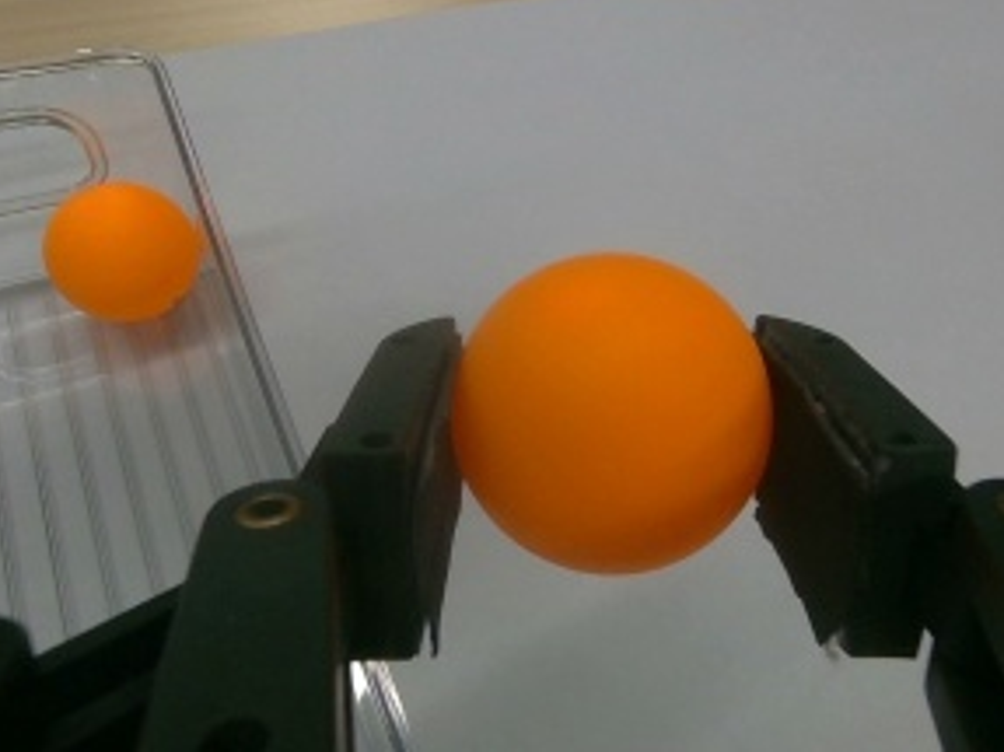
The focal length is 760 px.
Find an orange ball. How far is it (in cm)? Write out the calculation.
Pixel: (120, 239)
Endpoints: (71, 302), (170, 203)
Size in pixels = √((170 − 71)² + (302 − 203)²) = 140 px
True size ≈ 3.8 cm
Distance from the camera = focal length × true size ÷ size in pixels = 760 × 3.8 ÷ 140 = 20.6 cm
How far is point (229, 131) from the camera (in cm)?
28.0
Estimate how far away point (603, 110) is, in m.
0.322
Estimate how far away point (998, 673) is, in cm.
6.1
